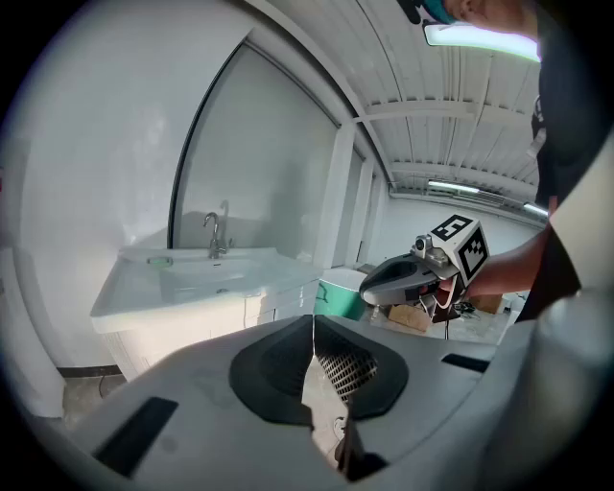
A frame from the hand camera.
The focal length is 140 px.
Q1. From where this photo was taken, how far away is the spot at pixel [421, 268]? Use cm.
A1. Around 17.5 centimeters

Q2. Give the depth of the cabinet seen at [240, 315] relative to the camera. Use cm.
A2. Around 48.2 centimeters

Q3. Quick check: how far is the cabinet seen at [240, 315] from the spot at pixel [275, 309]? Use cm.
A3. Around 18.0 centimeters

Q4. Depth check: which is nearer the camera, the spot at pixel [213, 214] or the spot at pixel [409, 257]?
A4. The spot at pixel [409, 257]

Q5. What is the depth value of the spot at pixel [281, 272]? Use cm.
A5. Around 89.8 centimeters

